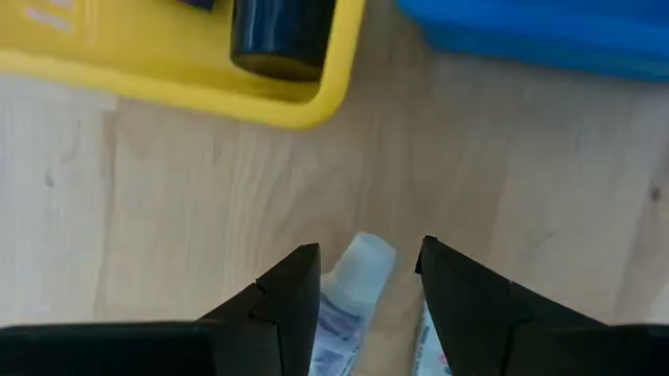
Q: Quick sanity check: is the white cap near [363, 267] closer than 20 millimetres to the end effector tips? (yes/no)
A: yes
